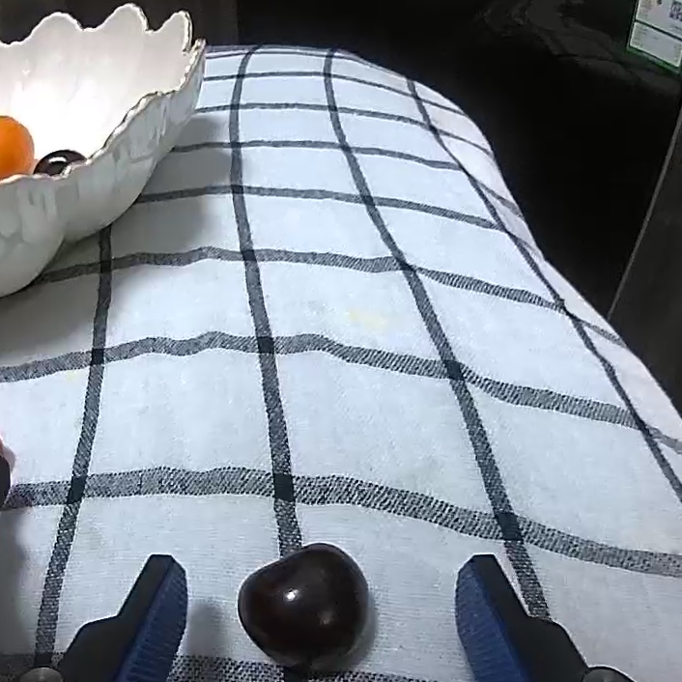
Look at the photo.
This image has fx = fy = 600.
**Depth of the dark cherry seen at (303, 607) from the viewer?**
The z-distance from the camera to the dark cherry seen at (303, 607) is 117 mm.

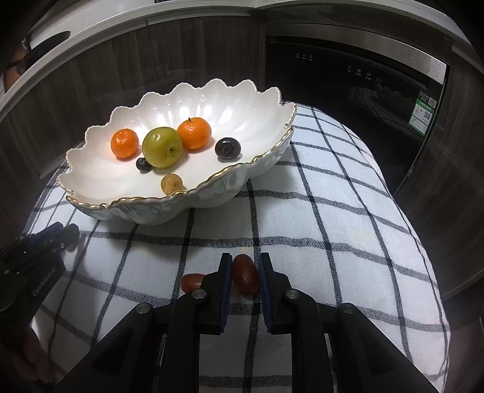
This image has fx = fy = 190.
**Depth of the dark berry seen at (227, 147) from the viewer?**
The z-distance from the camera to the dark berry seen at (227, 147) is 195 mm.

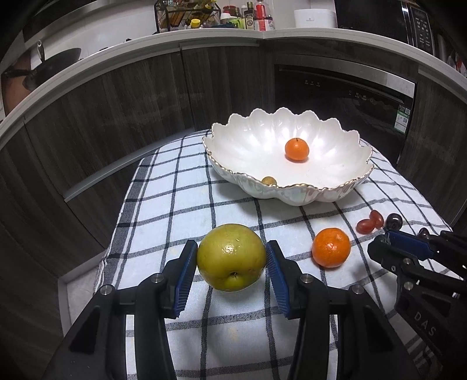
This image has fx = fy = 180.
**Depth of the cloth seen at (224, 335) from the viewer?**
The z-distance from the camera to the cloth seen at (224, 335) is 130 mm.

